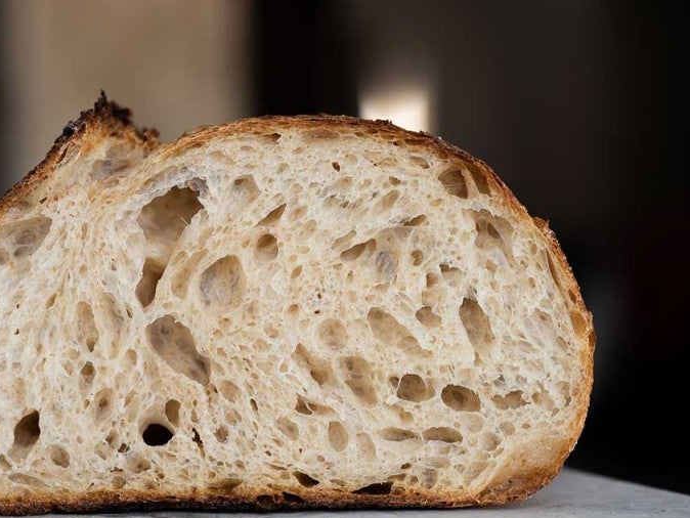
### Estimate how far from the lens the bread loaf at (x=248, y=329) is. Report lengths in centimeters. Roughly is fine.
44 cm

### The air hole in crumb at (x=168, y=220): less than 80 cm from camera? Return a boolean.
true

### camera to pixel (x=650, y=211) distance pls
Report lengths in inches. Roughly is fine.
26 in

